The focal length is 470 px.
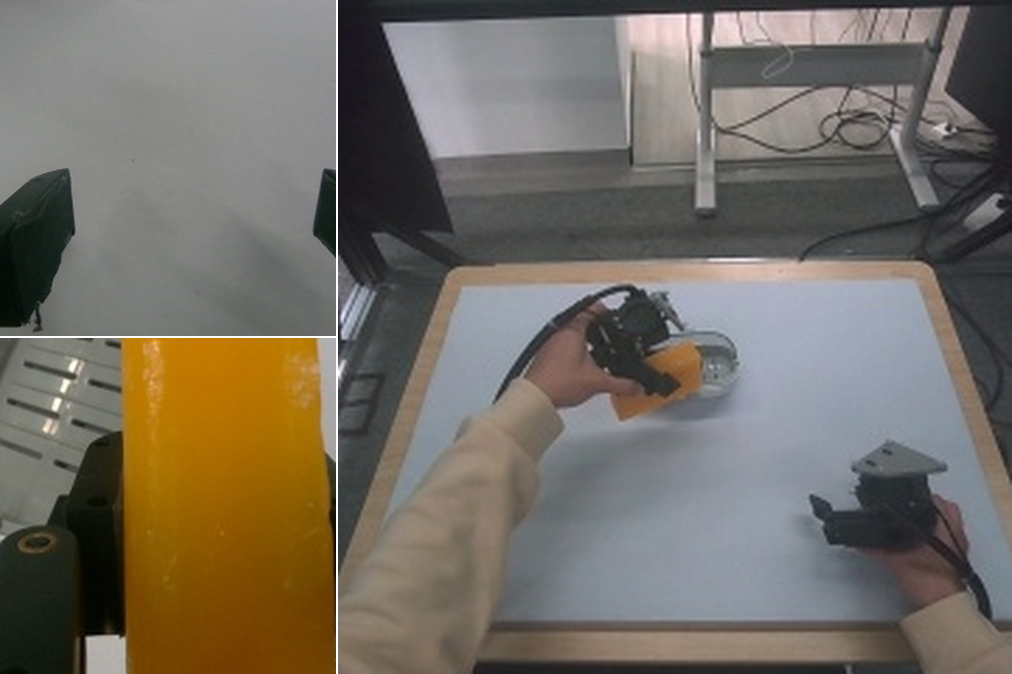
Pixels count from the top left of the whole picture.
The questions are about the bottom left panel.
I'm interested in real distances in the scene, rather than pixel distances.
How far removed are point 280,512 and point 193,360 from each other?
0.028 metres

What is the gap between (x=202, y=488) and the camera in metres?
0.074

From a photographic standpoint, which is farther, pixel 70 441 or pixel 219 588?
pixel 70 441

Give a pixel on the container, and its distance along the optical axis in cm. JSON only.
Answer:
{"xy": [7, 395], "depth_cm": 18.8}

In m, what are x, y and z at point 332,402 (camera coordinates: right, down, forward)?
(0.074, -0.047, 0.208)

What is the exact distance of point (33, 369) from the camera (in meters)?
0.186

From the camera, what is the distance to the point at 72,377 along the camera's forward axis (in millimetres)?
182

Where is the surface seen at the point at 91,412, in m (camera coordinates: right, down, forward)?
(-0.029, -0.035, 0.176)

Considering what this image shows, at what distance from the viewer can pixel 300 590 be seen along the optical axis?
74 millimetres

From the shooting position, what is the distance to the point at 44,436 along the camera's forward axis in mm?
180

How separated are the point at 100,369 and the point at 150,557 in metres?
0.124

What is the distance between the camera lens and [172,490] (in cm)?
7.4

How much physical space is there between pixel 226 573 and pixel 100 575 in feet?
0.077

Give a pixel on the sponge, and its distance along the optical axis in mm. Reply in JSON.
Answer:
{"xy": [226, 484], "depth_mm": 74}

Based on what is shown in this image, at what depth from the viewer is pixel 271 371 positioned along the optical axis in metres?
0.075

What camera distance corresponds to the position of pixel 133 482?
0.076 meters

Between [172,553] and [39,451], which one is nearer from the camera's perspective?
[172,553]

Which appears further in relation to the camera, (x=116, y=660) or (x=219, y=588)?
(x=116, y=660)

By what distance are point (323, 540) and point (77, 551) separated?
3.9 centimetres
